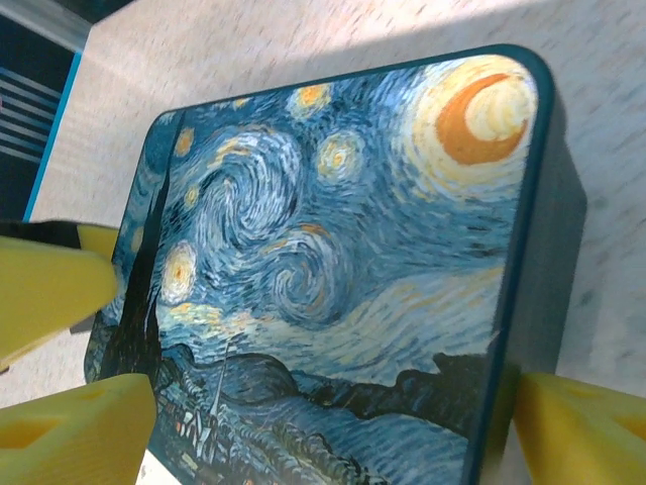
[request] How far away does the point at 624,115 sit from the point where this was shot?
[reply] ~13.2 centimetres
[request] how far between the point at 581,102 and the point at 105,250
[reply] ~22.8 centimetres
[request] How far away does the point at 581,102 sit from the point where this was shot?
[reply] ~14.1 centimetres
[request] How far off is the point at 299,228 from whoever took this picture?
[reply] ~10.8 centimetres
